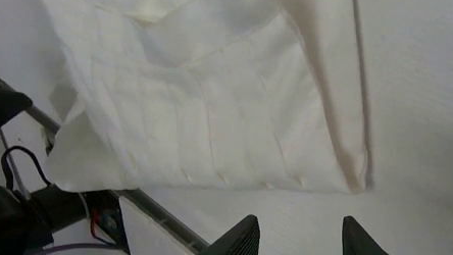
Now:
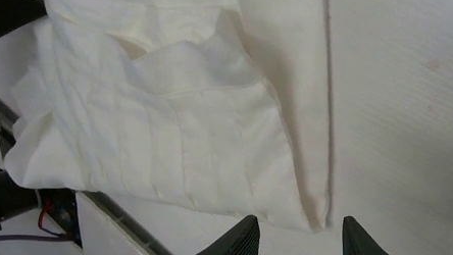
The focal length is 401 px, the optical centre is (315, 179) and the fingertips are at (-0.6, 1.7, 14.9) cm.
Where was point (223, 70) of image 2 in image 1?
[237, 4]
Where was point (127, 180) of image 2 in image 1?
[157, 168]
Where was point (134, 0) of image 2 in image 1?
out of view
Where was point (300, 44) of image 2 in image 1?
out of view
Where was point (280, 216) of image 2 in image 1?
[314, 177]
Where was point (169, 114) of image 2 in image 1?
[192, 86]
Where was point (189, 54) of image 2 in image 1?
[203, 8]
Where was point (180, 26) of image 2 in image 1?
out of view
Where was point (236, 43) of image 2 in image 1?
out of view
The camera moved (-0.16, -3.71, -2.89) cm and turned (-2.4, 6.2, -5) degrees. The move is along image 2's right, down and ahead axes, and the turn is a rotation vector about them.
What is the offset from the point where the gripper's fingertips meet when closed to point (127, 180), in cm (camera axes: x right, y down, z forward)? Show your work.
Same point in image 1: (157, 168)
Lens distortion: small
Corrected for the turn = (157, 168) rotated by (2.4, -6.2, 5) degrees = (106, 134)
Parallax in y = 134 - 180 = -46 px
Pixels from centre = 134 - 179 = -45 px
Depth = (focal length · move down - pixels from centre · move ahead) / parallax = (401 · (-3.71) - (-45) · (-2.89)) / (-46) = (-1487.71 - 130.05) / (-46) = -1617.76 / (-46) = 35.2 cm
Right of the camera ≈ -16.7 cm
Down from the camera ≈ 0.0 cm
From the fingertips = (right, down, depth) - fingertips = (-16.7, 0.0, 35.2) - (-0.6, 1.7, 14.9) = (-16.1, -1.7, 20.3) cm
Between the fingers? no
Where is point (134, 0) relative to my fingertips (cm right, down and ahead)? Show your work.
Same point in image 1: out of view, so can't triangulate
Estimated depth ≈ 27.2 cm
Right of the camera ≈ -12.5 cm
Down from the camera ≈ -12.3 cm
From the fingertips = (right, down, depth) - fingertips = (-12.5, -12.3, 27.2) - (-0.6, 1.7, 14.9) = (-11.9, -14.0, 12.3) cm
Between the fingers? no
